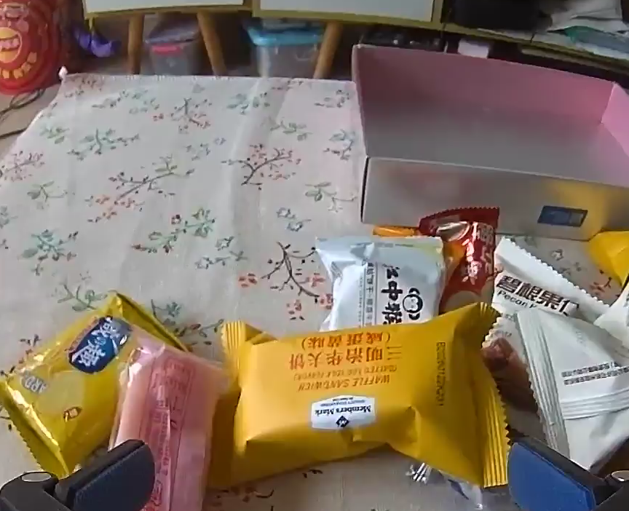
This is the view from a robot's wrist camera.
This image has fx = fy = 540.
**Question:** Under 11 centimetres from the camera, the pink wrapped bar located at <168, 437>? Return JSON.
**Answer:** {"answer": false}

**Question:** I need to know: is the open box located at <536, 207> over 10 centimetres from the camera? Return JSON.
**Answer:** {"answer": true}

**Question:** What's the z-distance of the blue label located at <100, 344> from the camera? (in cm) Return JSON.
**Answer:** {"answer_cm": 23.1}

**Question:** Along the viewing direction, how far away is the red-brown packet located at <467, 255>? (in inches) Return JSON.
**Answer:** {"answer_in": 10.7}

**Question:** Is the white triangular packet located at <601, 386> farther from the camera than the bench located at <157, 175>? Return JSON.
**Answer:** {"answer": false}

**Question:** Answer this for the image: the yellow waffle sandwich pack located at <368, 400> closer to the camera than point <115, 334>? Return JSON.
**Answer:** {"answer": true}

